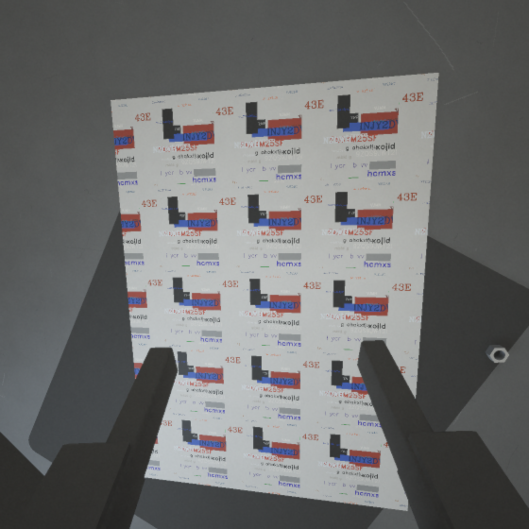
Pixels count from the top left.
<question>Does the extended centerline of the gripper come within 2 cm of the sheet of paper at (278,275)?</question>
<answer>yep</answer>
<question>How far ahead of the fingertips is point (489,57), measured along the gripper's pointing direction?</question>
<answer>~9.8 cm</answer>
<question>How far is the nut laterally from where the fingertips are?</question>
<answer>15.0 cm to the right</answer>
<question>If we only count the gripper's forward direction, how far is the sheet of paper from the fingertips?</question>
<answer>~7.4 cm</answer>
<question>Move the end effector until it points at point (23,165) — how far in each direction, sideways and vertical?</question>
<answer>18.1 cm to the left and 6.5 cm up</answer>
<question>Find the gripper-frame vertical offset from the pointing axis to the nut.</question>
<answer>3.9 cm down</answer>
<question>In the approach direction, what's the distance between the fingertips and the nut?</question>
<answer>~3.3 cm</answer>
